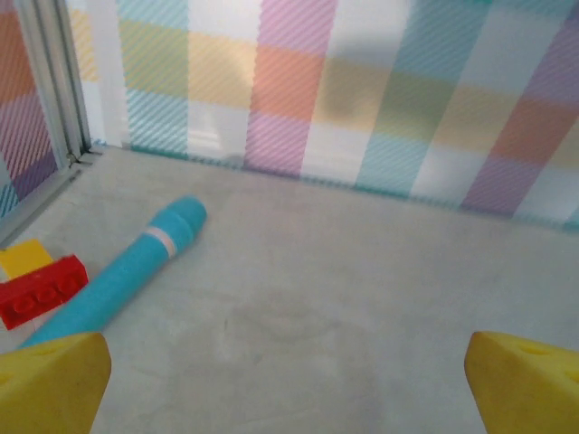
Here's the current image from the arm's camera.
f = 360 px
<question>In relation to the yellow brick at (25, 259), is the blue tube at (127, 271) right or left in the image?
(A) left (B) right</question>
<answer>B</answer>
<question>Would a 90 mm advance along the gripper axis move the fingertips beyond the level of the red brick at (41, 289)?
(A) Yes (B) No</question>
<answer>B</answer>
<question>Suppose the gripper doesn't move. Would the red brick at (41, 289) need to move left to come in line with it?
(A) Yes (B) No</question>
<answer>B</answer>
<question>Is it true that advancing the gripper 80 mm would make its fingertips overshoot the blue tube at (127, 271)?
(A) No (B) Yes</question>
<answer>A</answer>
